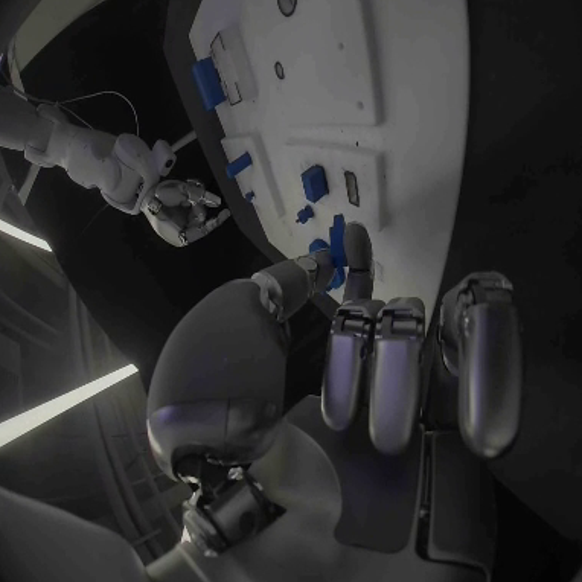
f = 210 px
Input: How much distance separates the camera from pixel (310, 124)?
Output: 6 inches
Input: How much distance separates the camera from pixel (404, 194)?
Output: 5 inches
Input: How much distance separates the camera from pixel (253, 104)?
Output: 8 inches
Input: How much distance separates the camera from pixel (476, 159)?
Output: 3 inches
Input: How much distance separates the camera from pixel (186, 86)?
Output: 15 inches
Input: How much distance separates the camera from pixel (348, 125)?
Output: 5 inches
